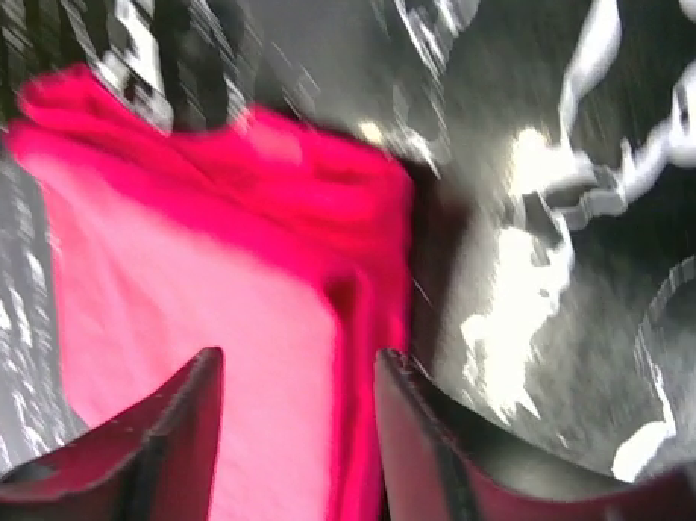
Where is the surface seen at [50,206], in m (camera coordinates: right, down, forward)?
(-0.163, -0.030, 0.316)

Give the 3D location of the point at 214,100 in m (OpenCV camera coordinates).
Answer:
(-0.055, -0.065, 0.241)

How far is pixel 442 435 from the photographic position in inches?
3.51

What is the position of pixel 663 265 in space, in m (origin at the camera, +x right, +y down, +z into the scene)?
(0.077, 0.001, 0.151)

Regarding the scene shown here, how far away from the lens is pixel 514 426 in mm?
193

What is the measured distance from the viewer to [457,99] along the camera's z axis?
173 mm

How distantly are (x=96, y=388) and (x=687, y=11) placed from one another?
1.072ft

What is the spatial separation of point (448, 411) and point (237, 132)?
0.539 feet

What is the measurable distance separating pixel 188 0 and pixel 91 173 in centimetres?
8.2

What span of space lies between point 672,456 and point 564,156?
86mm

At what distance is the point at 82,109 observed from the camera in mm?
282

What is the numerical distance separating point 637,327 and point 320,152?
0.110 m

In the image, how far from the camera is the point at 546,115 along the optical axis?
15.8 centimetres

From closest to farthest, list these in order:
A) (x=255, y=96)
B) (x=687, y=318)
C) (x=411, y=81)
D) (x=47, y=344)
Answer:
(x=687, y=318) → (x=411, y=81) → (x=255, y=96) → (x=47, y=344)

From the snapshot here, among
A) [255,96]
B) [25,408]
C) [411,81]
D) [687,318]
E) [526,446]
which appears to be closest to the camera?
[526,446]

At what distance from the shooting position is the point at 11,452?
2.154ft

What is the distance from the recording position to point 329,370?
0.185 metres

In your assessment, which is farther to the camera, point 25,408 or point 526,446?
point 25,408

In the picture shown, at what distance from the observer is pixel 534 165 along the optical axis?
164mm

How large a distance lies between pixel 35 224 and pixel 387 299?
12.46 inches

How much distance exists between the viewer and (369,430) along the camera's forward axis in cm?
20.6

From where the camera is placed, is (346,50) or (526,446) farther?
(346,50)

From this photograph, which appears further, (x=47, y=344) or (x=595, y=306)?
(x=47, y=344)
